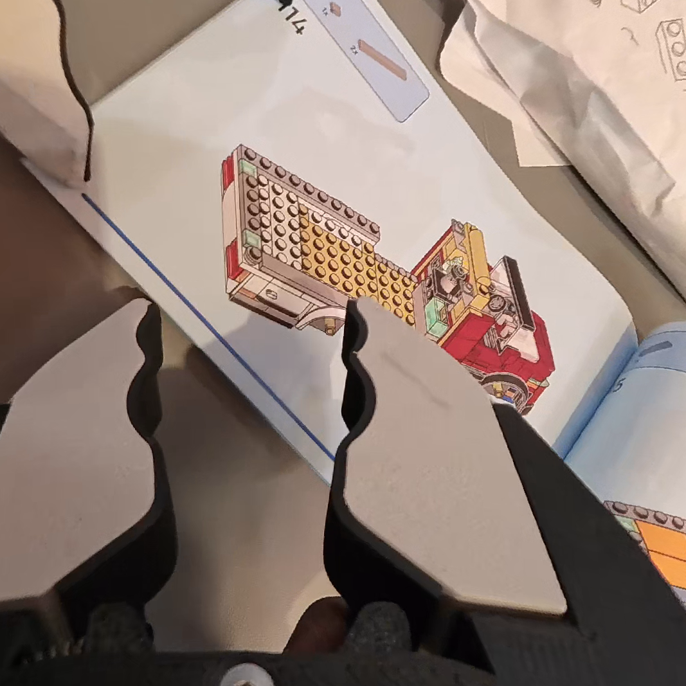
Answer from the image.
Query: How much distance separates the camera from the spot at pixel (494, 411)?
Result: 9.7 centimeters
Query: Camera distance of the spot at pixel (564, 254)?
Result: 20.8 centimeters
Query: distance camera the spot at pixel (672, 605)
Result: 6.9 centimeters
Query: What's the distance to the spot at pixel (506, 40) from the camera position?
Result: 18.9 centimeters
Query: Depth of the spot at pixel (431, 680) from the viewer?
Result: 5.3 centimeters
Query: The spot at pixel (267, 254) vs the spot at pixel (419, 101), which is nearer the lens?
Result: the spot at pixel (267, 254)
Query: need distance the spot at pixel (564, 254) to the spot at pixel (506, 40)
Result: 7.8 centimeters
